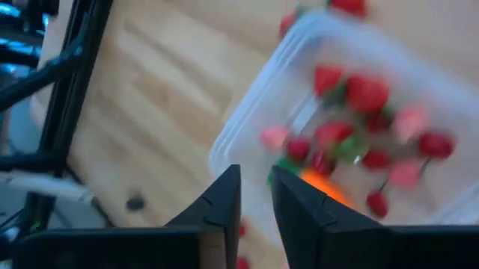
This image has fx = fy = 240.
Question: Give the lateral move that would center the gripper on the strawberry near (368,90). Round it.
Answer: That's 11cm to the right.

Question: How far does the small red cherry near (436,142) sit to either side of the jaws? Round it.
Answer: 15cm to the right to line up with the small red cherry near (436,142).

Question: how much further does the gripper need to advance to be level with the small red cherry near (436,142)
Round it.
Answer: The small red cherry near (436,142): 9cm.

